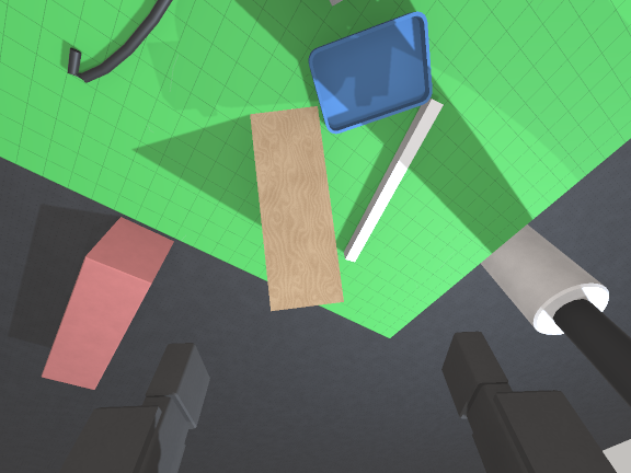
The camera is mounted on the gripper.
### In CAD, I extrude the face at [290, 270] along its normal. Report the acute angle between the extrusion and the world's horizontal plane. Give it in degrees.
46

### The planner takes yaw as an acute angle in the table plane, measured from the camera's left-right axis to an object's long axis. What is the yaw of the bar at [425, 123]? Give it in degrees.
69

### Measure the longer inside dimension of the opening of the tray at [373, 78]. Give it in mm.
78

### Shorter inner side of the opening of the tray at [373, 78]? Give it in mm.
53

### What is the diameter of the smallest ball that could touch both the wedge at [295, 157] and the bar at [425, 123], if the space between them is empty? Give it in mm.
27

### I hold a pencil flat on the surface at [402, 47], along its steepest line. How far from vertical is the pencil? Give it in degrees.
90

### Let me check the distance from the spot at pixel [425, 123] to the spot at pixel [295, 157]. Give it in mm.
107

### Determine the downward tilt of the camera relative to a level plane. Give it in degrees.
58

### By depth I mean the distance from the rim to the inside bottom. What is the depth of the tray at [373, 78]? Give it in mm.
9

